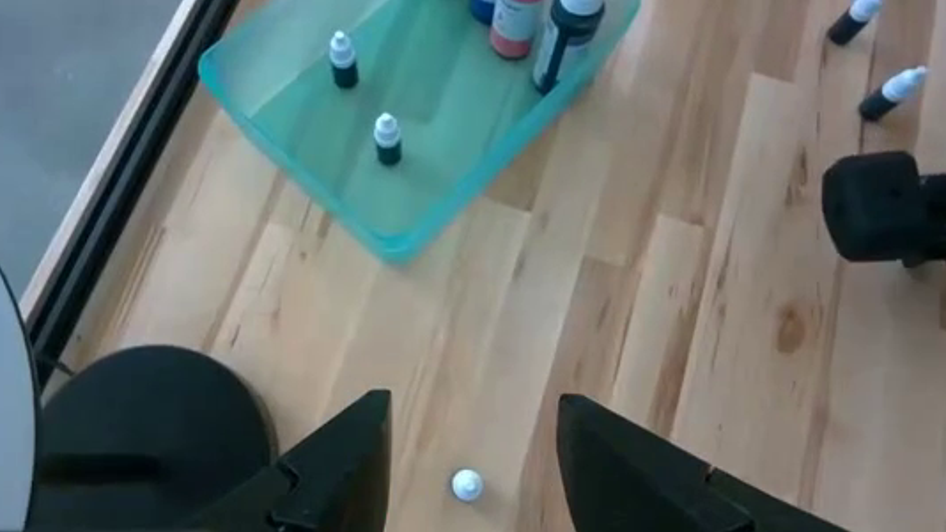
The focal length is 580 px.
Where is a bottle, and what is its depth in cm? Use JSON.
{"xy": [567, 45], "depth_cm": 38.9}
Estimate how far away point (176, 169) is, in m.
0.42
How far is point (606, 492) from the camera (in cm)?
8.4
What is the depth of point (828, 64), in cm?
46.3
